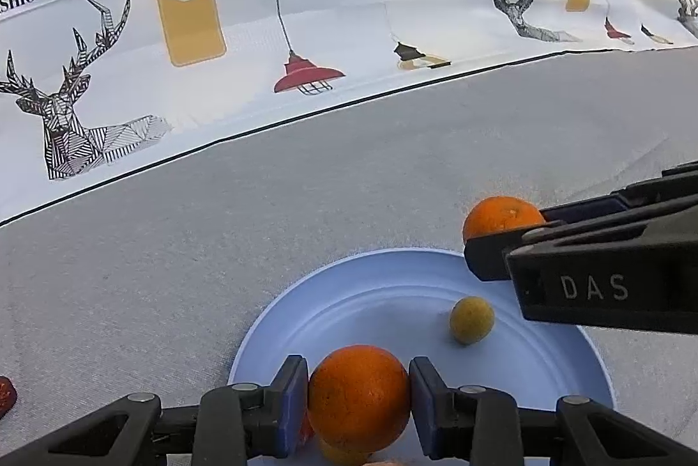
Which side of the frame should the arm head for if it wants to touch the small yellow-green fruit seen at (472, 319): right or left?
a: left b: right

b

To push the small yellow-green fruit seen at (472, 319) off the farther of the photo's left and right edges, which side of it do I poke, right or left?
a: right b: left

a

